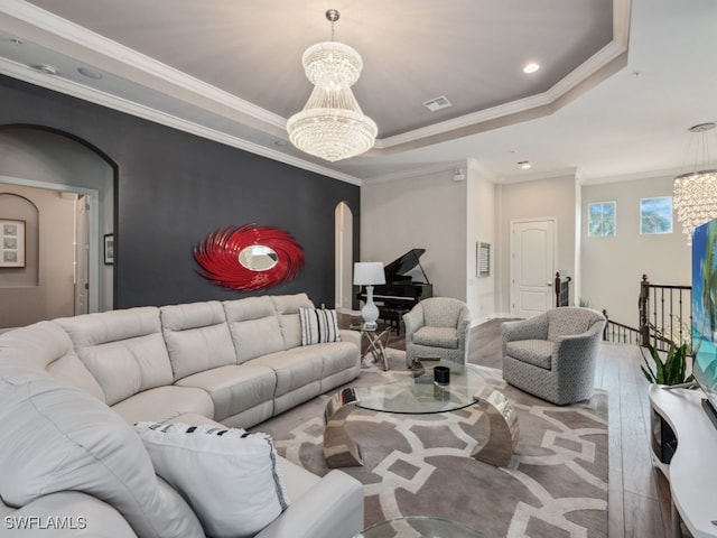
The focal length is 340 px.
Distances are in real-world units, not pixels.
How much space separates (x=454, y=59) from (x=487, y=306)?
5100 mm

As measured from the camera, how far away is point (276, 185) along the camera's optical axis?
223 inches

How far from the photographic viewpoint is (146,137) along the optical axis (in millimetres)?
4102

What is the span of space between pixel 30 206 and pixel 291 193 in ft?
13.2

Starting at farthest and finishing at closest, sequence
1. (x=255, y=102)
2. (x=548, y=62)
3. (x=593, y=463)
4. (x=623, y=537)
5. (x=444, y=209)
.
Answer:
(x=444, y=209) → (x=255, y=102) → (x=548, y=62) → (x=593, y=463) → (x=623, y=537)

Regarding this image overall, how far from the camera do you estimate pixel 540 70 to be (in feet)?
12.1

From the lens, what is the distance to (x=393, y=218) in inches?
280

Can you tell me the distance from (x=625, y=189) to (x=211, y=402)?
8602mm

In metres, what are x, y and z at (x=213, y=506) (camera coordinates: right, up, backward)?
(-0.39, -0.64, -0.92)

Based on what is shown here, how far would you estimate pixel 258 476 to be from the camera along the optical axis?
0.95m

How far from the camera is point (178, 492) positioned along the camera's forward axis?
945 mm

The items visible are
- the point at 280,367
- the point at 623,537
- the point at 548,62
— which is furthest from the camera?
the point at 548,62

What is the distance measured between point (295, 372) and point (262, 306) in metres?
0.87

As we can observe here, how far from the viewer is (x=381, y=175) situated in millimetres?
7098

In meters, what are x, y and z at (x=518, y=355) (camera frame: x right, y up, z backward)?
(1.60, -0.87, -3.45)

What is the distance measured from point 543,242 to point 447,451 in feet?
19.7

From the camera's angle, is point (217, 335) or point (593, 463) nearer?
point (593, 463)

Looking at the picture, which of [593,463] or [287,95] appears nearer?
[593,463]

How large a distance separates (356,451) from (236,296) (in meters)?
3.43

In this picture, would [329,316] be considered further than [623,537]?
Yes

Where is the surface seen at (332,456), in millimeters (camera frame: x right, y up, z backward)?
(-169, -1204, -2207)

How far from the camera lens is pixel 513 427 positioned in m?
2.26

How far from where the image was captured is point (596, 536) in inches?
64.8
